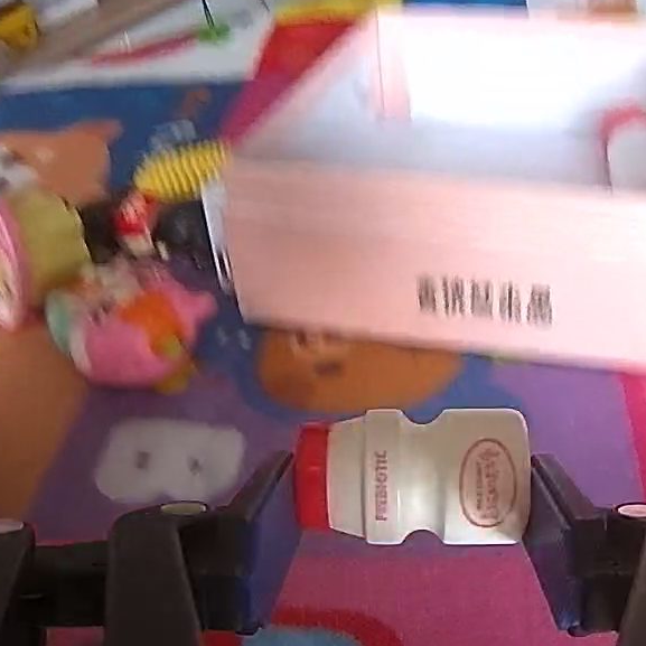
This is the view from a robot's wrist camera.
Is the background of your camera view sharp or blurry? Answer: The background is blurry, while the item between the jaws is fairly clear.
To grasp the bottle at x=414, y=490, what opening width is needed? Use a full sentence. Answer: A grasp on the bottle at x=414, y=490 requires a jaw opening of about 1.7 centimeters.
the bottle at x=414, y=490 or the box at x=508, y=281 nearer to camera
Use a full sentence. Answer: Between the bottle at x=414, y=490 and the box at x=508, y=281, the one that comes first in depth is the bottle.
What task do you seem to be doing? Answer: I seem to be moving a small white bottle, perhaps to put it in the pink box or having just taken it out.
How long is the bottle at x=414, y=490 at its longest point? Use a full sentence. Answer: Taking its longest dimension, the bottle at x=414, y=490 measures about 3.1 centimeters.
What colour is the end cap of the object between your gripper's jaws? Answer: Red
